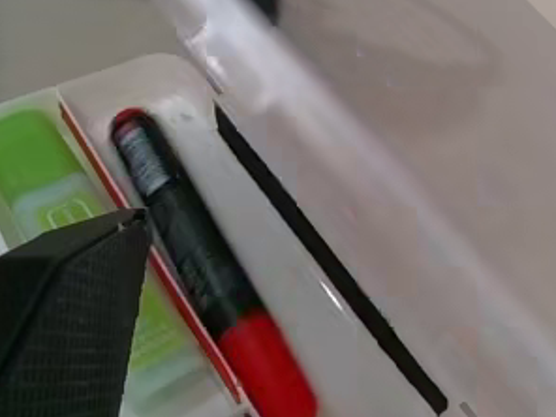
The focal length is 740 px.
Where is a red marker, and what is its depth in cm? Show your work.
Location: (230, 307)
Edge pixels: (185, 289), (235, 259)
Size in the image = sqrt((235 - 185)^2 + (289 - 259)^2) = 58 px
Actual size: about 1.8 cm
Distance from the camera = focal length * actual size / size in the image = 740 * 1.8 / 58 = 23.0 cm
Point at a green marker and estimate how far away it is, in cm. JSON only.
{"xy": [25, 158], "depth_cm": 26.3}
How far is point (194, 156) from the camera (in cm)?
27.6
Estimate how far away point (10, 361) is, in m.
0.06
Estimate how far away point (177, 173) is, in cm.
26.1
